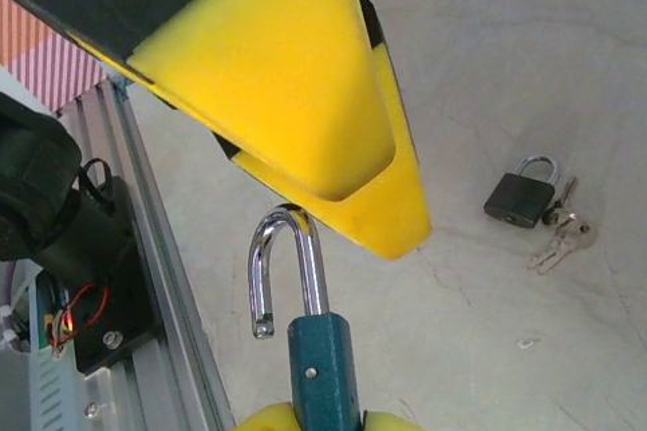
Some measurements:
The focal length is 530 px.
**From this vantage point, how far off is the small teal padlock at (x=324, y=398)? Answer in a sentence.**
Along the camera's viewing axis, the small teal padlock at (x=324, y=398) is 80 mm out.

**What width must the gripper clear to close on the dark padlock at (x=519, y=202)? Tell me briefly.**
Measured across, the dark padlock at (x=519, y=202) comes to 32 mm.

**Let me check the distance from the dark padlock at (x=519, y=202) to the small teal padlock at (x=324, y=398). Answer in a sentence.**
The distance of the dark padlock at (x=519, y=202) from the small teal padlock at (x=324, y=398) is about 260 mm.

